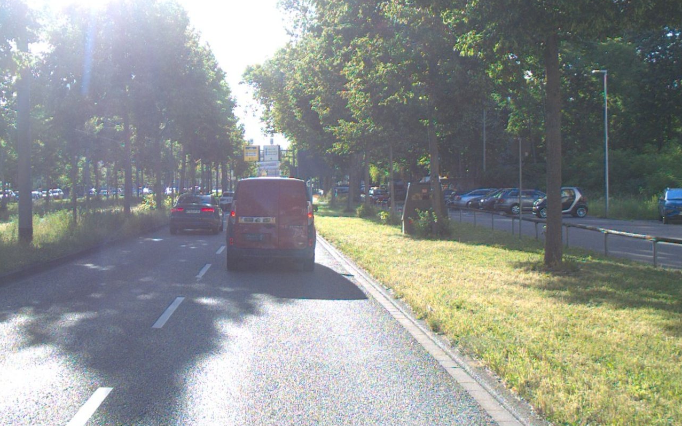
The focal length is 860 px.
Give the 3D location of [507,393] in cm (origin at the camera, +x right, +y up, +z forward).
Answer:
(128, -133, 680)

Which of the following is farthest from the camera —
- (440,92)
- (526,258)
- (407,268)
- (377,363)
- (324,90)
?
(324,90)

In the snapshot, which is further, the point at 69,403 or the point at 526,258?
the point at 526,258

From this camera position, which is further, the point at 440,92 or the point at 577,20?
the point at 440,92

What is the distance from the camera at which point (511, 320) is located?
33.4 feet

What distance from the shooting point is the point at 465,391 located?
6939 mm

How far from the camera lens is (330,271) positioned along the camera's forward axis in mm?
17493

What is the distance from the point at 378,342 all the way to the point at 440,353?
2.54 ft

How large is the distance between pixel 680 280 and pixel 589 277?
4.86 feet

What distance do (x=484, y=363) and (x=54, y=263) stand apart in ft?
37.9

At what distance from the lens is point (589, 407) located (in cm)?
580

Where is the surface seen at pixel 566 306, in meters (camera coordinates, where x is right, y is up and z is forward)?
(2.95, -1.16, 11.52)

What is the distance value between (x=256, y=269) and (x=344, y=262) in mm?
2790

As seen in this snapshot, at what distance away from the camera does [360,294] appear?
13.5 m

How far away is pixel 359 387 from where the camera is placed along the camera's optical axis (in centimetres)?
705

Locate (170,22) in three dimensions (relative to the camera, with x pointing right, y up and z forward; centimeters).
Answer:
(-677, 720, 3366)

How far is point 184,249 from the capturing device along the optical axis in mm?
23317

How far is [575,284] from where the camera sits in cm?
1410

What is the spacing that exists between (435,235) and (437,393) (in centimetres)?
1976

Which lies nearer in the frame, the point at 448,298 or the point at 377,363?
the point at 377,363

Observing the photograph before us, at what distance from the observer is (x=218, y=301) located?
1218cm

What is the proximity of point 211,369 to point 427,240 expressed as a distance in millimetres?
18582

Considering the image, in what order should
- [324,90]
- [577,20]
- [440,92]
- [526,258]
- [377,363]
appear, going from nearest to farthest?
[377,363], [577,20], [526,258], [440,92], [324,90]
